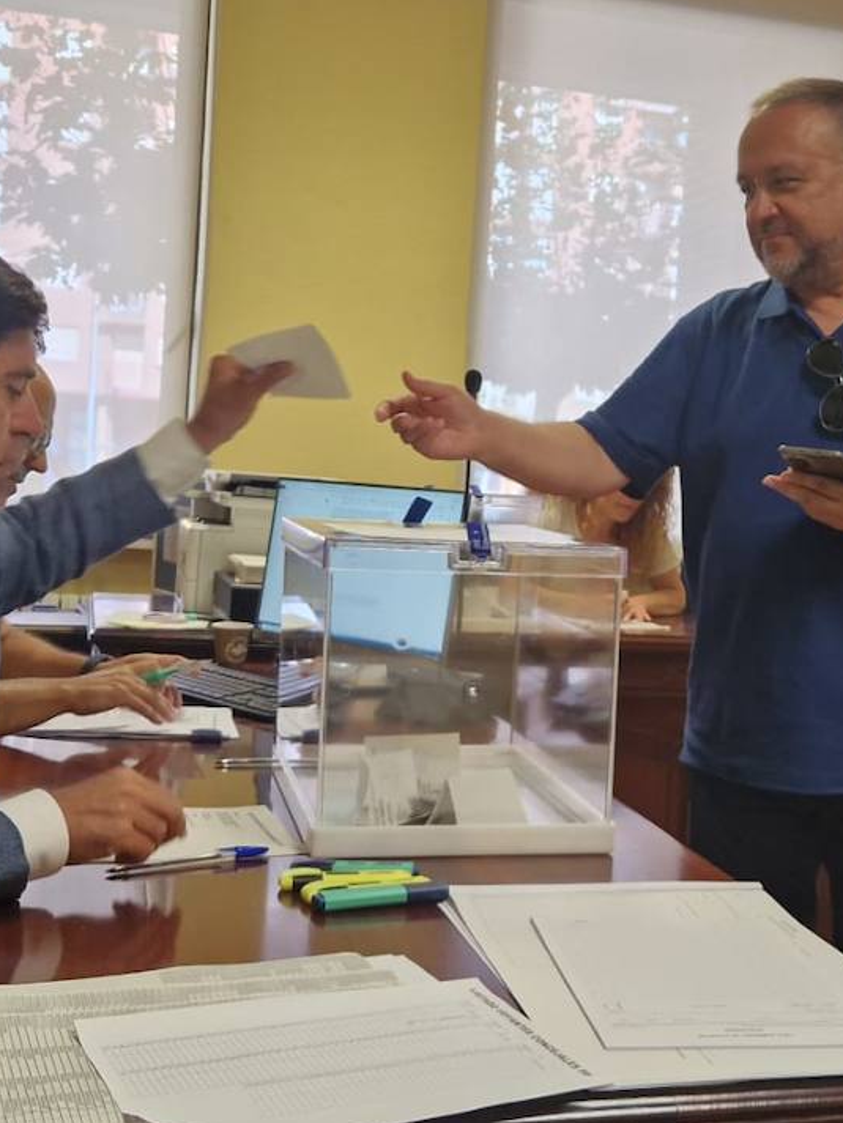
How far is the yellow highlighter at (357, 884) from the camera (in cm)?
121.1
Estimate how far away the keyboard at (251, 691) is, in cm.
215.6
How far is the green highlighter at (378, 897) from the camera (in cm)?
118.5
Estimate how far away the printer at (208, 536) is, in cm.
324.8
